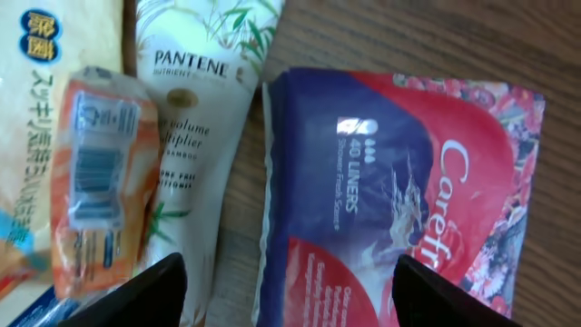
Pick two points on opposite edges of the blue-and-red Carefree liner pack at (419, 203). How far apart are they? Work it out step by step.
True size ≈ 11.8 cm
Edges: (266, 196), (526, 208)
Size in the image = √((526 - 266)² + (208 - 196)²) = 260 px
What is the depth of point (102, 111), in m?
0.090
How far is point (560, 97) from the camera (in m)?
0.193
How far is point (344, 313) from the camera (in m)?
0.127
